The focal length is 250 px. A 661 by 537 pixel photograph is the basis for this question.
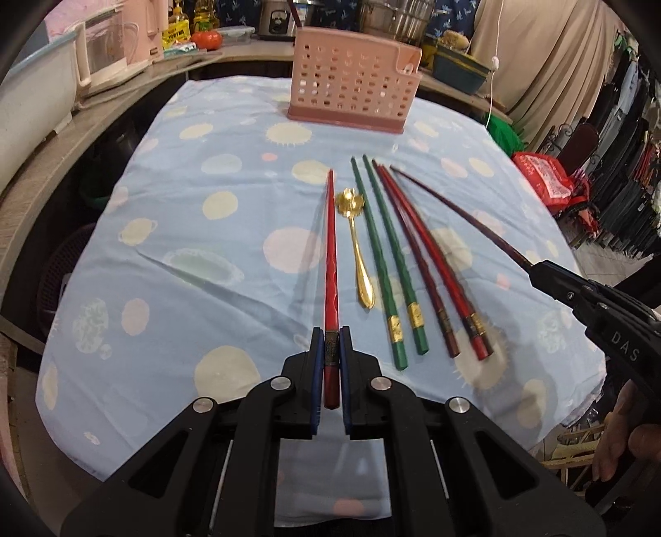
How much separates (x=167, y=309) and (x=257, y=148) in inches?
8.35

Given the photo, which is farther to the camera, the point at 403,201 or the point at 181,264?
the point at 403,201

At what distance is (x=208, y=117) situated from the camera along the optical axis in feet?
1.02

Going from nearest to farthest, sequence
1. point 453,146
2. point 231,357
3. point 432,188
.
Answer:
1. point 231,357
2. point 432,188
3. point 453,146

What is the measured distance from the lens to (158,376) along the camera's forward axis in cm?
13.2

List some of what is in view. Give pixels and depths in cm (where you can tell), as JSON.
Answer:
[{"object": "pale blue spotted tablecloth", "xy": [186, 248], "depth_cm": 18.7}, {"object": "pink perforated plastic utensil basket", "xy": [351, 87], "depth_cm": 28.6}, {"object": "gold flower-headed spoon", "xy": [357, 244], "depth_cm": 21.8}, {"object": "glossy red lacquered chopstick", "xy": [331, 248]}]

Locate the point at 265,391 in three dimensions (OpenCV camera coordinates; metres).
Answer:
(-0.019, 0.037, 0.067)

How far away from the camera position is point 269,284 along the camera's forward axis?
7.21 inches

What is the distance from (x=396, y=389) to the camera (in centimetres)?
6.9

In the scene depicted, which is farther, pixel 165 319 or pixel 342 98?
pixel 342 98

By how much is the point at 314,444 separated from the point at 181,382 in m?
0.10

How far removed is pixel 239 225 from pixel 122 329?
133 mm

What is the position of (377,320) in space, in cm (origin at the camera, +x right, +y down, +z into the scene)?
(3.4, 3.9, 18.2)

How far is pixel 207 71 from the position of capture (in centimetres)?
53.7

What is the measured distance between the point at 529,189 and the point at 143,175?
0.63m

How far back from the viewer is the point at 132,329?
0.14m

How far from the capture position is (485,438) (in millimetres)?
46

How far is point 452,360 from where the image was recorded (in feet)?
0.56
